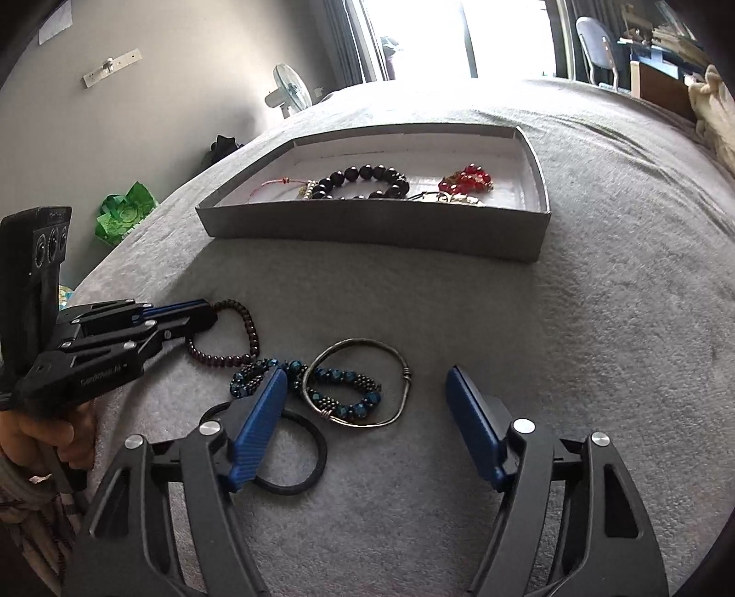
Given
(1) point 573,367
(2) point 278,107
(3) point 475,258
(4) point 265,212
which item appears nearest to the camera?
(1) point 573,367

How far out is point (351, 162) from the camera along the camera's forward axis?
0.307m

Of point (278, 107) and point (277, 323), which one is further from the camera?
point (278, 107)

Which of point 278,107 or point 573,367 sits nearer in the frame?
point 573,367

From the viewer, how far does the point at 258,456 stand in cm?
7.7

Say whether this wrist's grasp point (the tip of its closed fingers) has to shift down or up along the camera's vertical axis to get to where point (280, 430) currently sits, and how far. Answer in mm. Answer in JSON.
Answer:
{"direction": "down", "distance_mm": 19}

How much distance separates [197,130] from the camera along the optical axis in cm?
119.0

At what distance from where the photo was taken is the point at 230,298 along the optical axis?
184 millimetres

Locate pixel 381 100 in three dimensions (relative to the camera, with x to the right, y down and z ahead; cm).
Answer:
(4.6, -51.2, 58.9)

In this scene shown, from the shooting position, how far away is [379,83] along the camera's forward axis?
32.24 inches

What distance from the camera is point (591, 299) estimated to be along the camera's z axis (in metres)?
0.119

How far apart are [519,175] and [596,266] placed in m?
0.128

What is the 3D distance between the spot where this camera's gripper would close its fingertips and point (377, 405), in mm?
18

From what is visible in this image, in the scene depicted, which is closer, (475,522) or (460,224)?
(475,522)

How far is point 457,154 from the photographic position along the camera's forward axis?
0.271 meters

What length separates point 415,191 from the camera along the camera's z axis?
0.756ft

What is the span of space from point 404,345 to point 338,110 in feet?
2.253

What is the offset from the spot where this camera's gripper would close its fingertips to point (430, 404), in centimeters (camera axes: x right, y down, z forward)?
(2.7, 0.7, -1.8)

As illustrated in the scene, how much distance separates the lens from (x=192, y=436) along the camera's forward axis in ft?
0.206

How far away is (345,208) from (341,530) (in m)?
0.169

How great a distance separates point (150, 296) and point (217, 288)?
0.094 m

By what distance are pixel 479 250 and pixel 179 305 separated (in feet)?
0.644

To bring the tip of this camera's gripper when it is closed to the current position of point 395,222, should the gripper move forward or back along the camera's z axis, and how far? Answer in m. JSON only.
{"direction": "forward", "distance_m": 0.036}

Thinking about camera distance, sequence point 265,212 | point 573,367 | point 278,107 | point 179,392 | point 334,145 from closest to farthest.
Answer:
1. point 573,367
2. point 179,392
3. point 265,212
4. point 334,145
5. point 278,107

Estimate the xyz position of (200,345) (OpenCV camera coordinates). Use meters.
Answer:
(-0.103, 0.028, 0.157)

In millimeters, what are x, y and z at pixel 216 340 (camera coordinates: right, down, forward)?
(-92, 24, 158)
